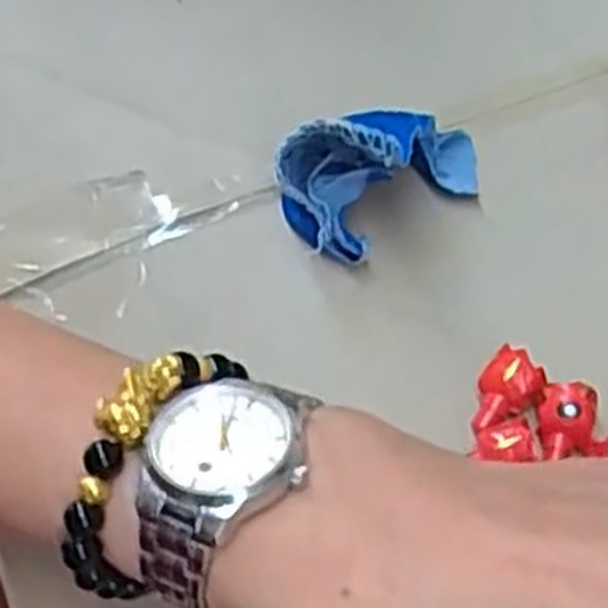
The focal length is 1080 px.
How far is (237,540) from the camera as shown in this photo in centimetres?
20.4

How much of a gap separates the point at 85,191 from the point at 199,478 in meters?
0.17

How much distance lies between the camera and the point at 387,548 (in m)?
0.20

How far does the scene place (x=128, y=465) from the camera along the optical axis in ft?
0.71

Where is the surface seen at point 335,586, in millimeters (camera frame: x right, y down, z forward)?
(6, 54, 200)

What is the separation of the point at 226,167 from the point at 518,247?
0.320ft

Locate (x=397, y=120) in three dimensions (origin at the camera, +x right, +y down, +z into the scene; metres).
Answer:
(0.029, -0.055, 0.333)

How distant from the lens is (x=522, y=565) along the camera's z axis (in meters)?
0.20

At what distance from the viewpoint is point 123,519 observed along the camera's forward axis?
0.714 feet

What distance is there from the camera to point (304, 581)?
0.659 ft

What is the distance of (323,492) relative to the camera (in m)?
0.21

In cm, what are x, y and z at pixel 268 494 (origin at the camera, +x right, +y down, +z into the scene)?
(-0.7, 3.6, 20.4)

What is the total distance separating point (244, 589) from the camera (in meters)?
0.20

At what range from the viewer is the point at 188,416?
21.8 centimetres

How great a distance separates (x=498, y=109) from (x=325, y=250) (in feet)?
0.30
